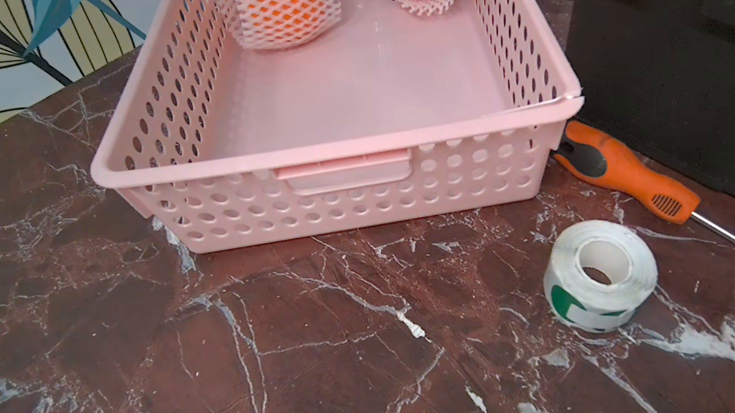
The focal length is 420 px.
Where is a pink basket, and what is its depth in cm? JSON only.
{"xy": [242, 133], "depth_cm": 34.0}
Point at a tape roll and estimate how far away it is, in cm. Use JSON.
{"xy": [590, 306], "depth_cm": 21.4}
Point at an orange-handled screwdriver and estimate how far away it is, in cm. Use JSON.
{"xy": [599, 159], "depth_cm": 26.7}
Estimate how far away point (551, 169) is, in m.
0.298
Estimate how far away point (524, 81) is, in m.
0.281
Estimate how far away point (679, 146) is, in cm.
27.0
